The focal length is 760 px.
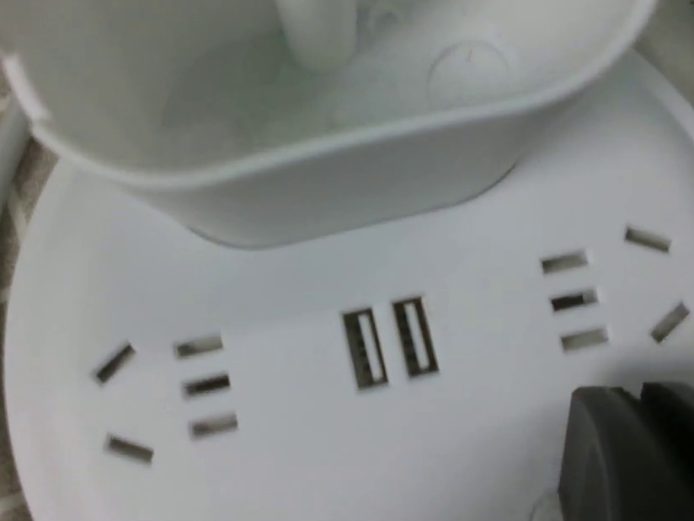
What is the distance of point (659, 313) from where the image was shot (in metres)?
0.121

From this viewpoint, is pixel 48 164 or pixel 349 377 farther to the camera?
pixel 48 164

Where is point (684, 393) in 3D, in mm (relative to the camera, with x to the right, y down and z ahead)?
(48, 19, 109)

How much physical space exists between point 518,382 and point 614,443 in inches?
0.85

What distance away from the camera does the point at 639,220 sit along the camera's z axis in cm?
12.3

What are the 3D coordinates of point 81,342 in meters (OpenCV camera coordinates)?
(-0.043, 0.013, 0.123)

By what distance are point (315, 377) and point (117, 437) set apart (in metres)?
0.033

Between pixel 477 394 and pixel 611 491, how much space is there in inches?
1.13

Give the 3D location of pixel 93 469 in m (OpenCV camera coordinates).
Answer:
(-0.040, 0.033, 0.120)

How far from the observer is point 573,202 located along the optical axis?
0.405 feet

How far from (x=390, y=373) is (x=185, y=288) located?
3.6cm

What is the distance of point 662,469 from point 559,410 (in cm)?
2.5

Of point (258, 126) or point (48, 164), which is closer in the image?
point (258, 126)

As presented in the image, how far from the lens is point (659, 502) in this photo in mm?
90

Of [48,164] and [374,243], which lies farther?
[48,164]

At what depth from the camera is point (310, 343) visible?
12.2 centimetres

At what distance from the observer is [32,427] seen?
122mm

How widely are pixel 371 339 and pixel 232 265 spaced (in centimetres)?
2.5

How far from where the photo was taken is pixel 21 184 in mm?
154

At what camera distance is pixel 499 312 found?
121mm

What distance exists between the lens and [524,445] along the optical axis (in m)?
0.119
